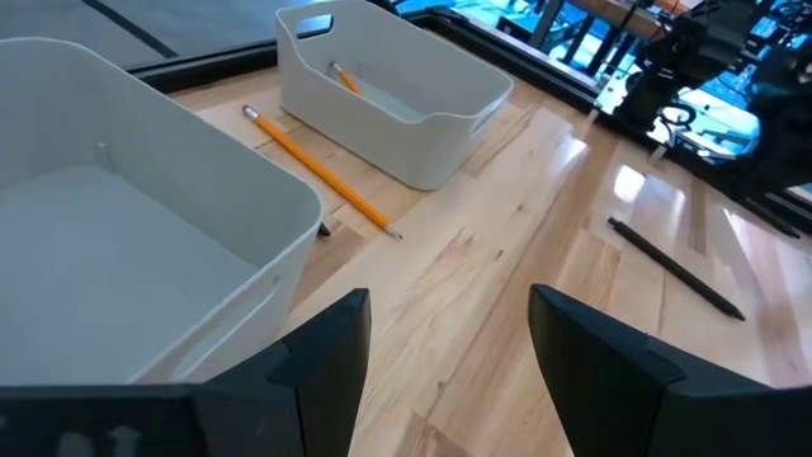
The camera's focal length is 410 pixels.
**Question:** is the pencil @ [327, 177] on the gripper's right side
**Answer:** no

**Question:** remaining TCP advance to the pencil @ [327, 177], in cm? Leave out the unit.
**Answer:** 23.0

